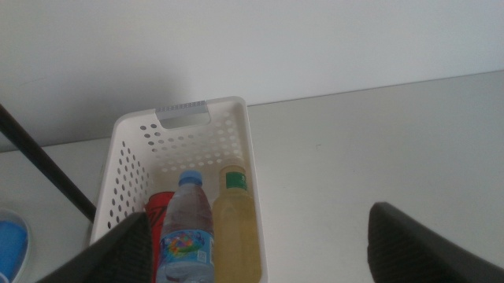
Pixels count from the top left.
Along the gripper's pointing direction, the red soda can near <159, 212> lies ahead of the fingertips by 31.2 cm.
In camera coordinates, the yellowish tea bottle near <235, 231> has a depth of 42.7 cm.
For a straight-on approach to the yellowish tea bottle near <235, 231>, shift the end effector 2.5 cm left and 18.8 cm down.
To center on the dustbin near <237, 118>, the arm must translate left.
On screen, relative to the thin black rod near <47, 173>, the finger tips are lower.
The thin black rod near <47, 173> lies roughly 41.8 cm from the fingertips.
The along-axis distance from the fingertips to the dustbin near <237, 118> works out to 38.2 cm.
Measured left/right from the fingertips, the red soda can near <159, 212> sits 12.9 cm left.
